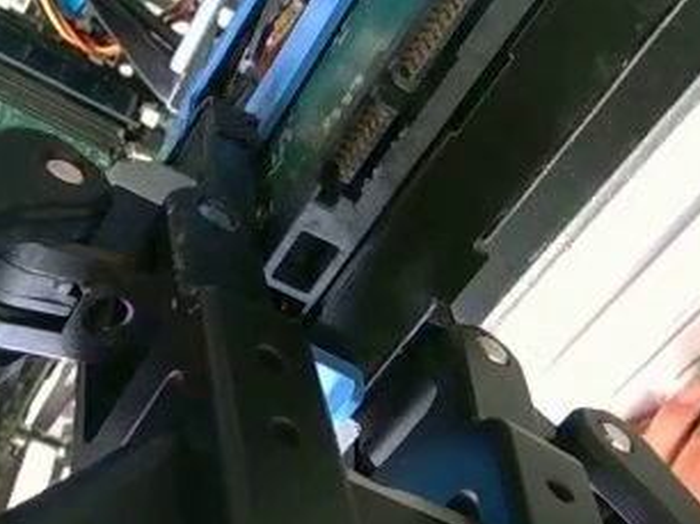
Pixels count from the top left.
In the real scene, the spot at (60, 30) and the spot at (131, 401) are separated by 24.9 centimeters, point to point.
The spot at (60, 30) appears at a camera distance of 31.7 centimeters.
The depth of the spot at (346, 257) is 13.6 centimeters.
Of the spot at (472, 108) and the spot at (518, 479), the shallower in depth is the spot at (518, 479).
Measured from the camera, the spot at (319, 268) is 13.7 centimeters away.
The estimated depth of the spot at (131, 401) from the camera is 10.4 centimeters.
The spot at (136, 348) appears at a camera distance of 10.8 centimeters.
